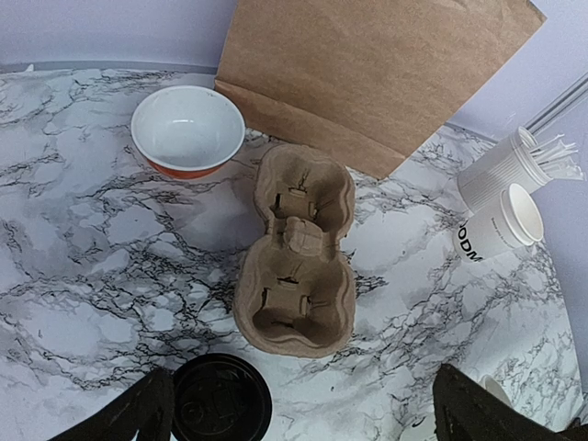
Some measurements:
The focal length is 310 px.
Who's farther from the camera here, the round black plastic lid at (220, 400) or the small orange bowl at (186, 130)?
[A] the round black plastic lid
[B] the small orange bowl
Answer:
[B] the small orange bowl
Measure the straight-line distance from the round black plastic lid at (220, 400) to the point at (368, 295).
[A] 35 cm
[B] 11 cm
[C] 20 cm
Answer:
[C] 20 cm
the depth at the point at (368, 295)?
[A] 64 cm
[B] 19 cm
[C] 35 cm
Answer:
[C] 35 cm
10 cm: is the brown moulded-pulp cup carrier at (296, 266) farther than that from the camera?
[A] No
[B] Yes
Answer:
[B] Yes
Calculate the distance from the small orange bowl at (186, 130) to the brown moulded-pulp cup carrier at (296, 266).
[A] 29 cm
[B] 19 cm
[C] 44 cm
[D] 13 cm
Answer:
[B] 19 cm
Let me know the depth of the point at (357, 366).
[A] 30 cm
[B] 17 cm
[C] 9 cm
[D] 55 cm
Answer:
[A] 30 cm
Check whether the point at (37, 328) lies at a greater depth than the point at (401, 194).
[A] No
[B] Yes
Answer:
[A] No
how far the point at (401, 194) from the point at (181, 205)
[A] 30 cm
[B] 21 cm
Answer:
[A] 30 cm
